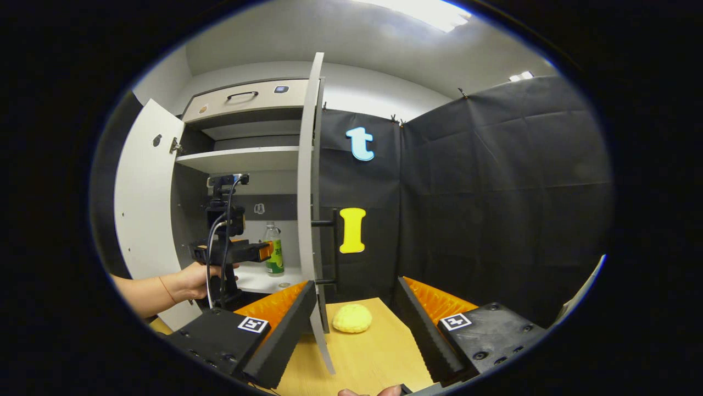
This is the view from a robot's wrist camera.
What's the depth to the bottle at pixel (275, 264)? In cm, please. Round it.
around 58 centimetres
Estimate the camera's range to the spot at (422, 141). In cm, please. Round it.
around 111 centimetres
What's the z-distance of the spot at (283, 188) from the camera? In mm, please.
around 760 millimetres
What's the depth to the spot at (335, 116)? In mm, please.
around 1218 millimetres
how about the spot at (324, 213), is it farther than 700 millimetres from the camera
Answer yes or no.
yes
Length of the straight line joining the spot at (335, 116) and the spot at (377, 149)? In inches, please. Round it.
around 18 inches
